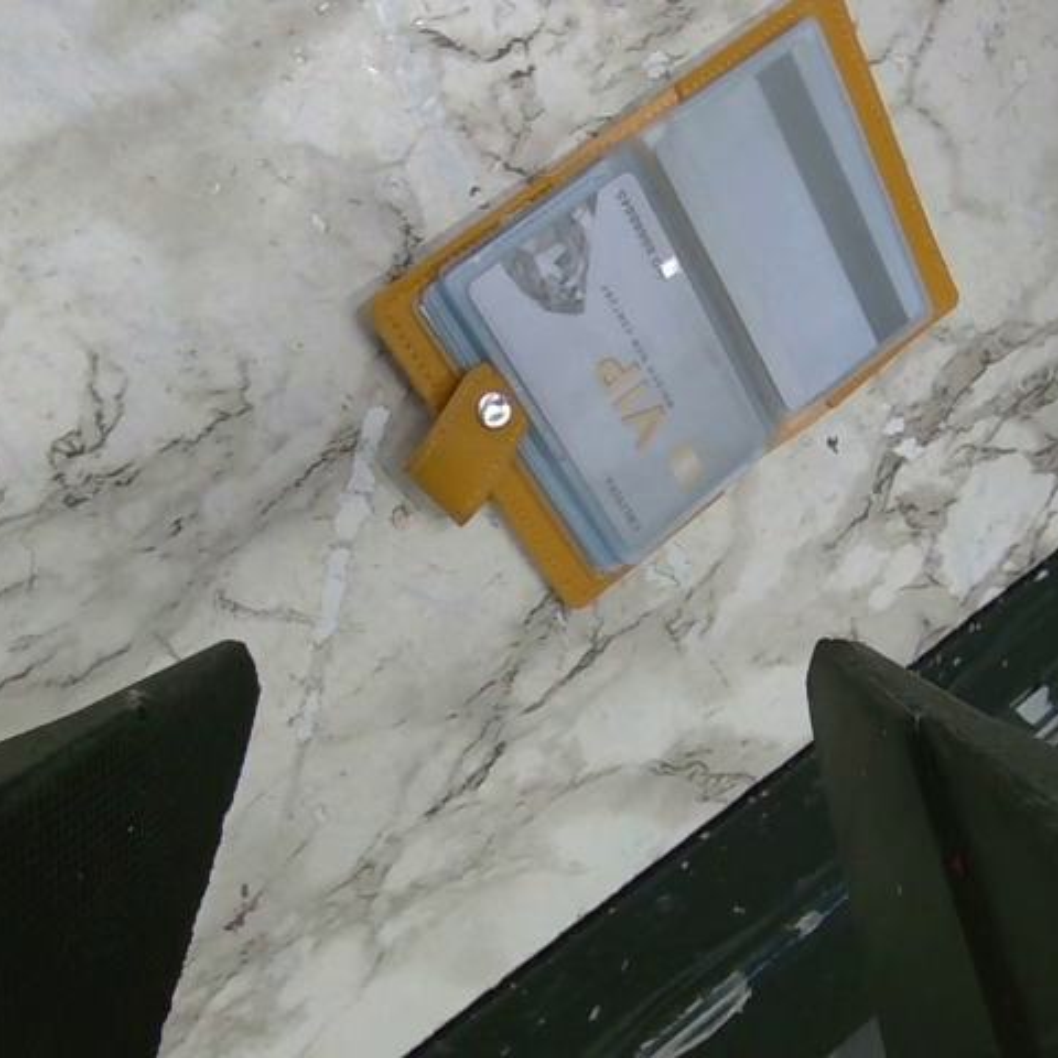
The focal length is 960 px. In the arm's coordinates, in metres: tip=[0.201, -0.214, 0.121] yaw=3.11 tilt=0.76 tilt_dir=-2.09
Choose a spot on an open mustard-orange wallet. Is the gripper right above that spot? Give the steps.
Open mustard-orange wallet: at (463, 459)
Spot straight below the gripper: (370, 526)
Gap right in the image ≈ 0.020 m
Gap up in the image ≈ 0.019 m
Image right, in the arm's axes = (cos(yaw), sin(yaw)) = (cos(3.11), sin(3.11)) = (-1.000, 0.032)
Image up, in the arm's axes = (-sin(yaw), cos(yaw)) = (-0.032, -1.000)
Move = gap right × image right + gap up × image up = 0.020 × (-1.000, 0.032) + 0.019 × (-0.032, -1.000) = (-0.021, -0.018) m
Goal = tip + move = (0.201, -0.214) + (-0.021, -0.018) = (0.180, -0.232) m
Length of the move = √((-0.021)² + (-0.018)²) = 0.028 m
Lined up (within 0.02 m)? 0.028 ≥ 0.02, so no
